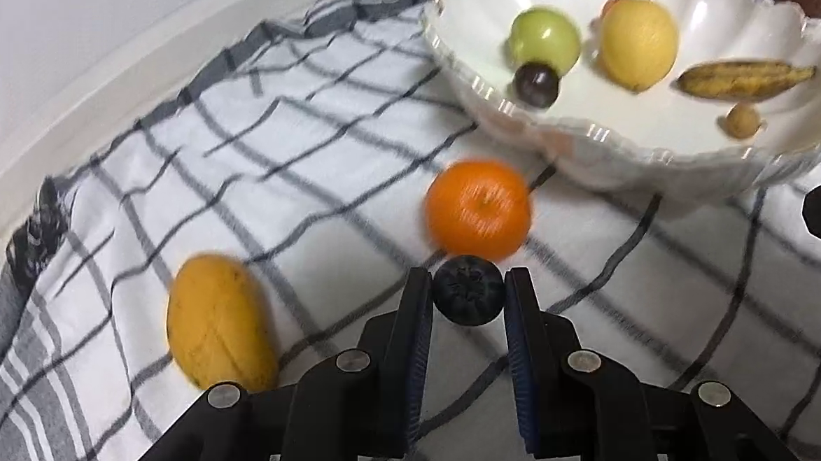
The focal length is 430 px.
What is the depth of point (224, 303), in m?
0.151
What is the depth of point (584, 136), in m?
0.153
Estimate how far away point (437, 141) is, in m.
0.258
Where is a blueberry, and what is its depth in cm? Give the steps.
Location: (466, 284)
Endpoints: (468, 255), (468, 325)
Size in pixels = 325 - 255 = 70 px
Actual size ≈ 2.0 cm
Depth = focal length · actual size / size in pixels = 430 · 2.0 / 70 = 12.3 cm
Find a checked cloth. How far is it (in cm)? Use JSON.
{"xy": [299, 154], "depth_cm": 25.8}
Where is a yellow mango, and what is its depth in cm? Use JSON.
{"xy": [218, 335], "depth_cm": 14.2}
